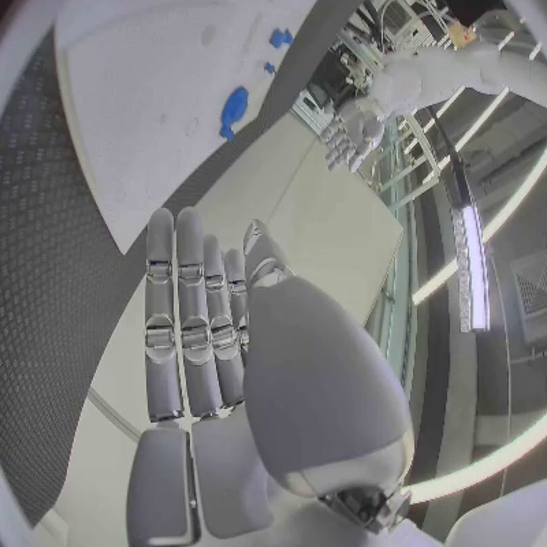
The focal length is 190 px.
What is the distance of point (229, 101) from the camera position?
0.26 meters

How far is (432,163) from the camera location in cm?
85.9

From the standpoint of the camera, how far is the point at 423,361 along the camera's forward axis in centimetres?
162.7

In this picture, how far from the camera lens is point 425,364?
161.2 centimetres
